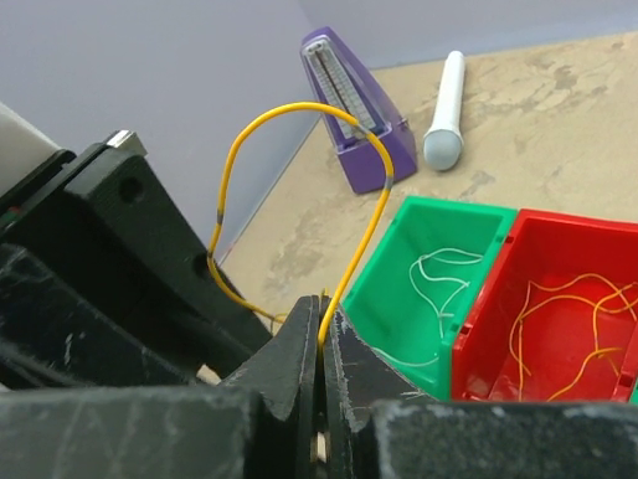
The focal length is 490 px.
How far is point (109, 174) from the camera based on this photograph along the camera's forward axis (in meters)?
0.13

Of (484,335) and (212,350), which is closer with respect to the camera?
(212,350)

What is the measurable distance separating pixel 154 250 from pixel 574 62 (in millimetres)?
641

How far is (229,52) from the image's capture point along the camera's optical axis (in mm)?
793

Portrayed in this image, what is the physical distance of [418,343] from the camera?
18.80 inches

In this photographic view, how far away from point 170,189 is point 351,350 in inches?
27.22

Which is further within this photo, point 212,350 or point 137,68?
point 137,68

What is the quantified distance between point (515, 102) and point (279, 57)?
1.410ft

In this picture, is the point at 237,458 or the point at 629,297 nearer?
the point at 237,458

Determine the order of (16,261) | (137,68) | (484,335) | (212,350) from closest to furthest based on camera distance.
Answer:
1. (16,261)
2. (212,350)
3. (484,335)
4. (137,68)

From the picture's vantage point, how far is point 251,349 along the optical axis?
0.493ft

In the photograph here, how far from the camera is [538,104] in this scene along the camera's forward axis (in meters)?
0.60

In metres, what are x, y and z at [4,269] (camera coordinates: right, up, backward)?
(-0.075, -0.007, -0.115)

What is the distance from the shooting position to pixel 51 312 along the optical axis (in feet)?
0.40

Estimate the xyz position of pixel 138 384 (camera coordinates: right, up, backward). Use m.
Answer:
(-0.050, -0.040, -0.134)

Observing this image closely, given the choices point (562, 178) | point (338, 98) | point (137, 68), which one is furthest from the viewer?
point (137, 68)

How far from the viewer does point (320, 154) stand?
2.586 ft

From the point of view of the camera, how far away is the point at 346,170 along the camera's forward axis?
0.65 metres

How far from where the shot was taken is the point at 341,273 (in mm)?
597

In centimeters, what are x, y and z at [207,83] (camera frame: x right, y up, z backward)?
(-17.4, 24.4, -77.1)

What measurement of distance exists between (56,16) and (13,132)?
584 mm

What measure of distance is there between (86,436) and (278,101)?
884 millimetres
